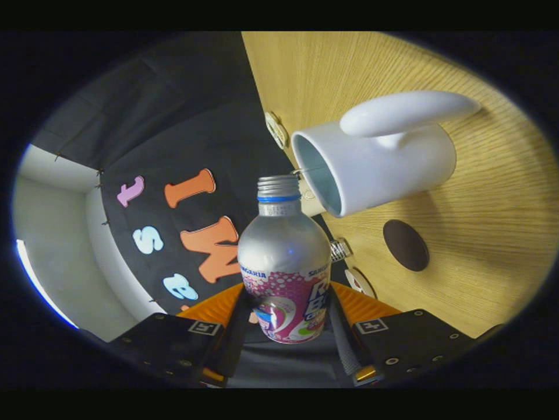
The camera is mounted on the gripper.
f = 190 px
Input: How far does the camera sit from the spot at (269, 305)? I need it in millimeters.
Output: 108 mm
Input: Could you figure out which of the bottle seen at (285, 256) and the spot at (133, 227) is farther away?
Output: the spot at (133, 227)
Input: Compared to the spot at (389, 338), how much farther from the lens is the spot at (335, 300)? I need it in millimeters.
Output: 57 mm
